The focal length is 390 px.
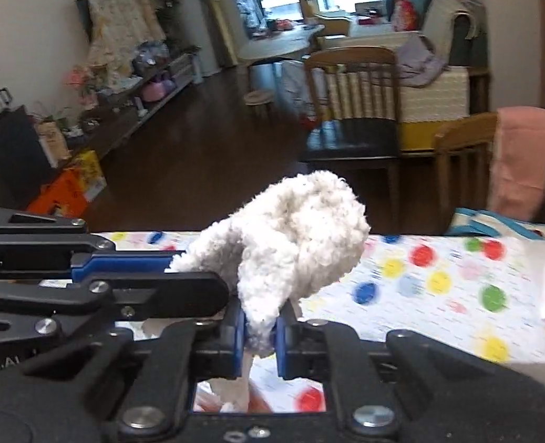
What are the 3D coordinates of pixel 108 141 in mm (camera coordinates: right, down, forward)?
(-1322, -639, 2919)

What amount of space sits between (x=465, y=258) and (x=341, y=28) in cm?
374.3

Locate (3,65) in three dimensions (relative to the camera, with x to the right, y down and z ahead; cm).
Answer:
(-190.5, -110.0, 214.3)

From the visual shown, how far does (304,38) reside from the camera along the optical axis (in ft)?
10.582

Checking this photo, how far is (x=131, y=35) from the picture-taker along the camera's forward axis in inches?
132.09

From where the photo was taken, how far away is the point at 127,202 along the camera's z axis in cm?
248.8

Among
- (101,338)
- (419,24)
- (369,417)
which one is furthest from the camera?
(419,24)

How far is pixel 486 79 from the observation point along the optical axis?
1.598 m

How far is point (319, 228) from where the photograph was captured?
158mm

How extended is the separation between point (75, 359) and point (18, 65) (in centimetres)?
307.3

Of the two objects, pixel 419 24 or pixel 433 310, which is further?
pixel 419 24

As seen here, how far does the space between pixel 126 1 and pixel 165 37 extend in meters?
0.669

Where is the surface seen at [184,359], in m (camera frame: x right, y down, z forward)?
(-0.020, 0.031, 0.084)

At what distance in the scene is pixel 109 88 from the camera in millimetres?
3131

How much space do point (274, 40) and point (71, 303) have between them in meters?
3.696

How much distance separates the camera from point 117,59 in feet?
10.520

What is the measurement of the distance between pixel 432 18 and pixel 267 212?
2.278 metres

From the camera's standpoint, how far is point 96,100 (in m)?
3.018

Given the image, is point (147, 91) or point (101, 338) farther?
point (147, 91)

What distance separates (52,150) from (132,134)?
1.136 meters

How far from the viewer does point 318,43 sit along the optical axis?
3430 mm

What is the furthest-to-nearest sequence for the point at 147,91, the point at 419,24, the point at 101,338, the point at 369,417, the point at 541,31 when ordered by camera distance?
the point at 147,91 > the point at 419,24 > the point at 541,31 > the point at 101,338 > the point at 369,417

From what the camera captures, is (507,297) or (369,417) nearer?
(369,417)
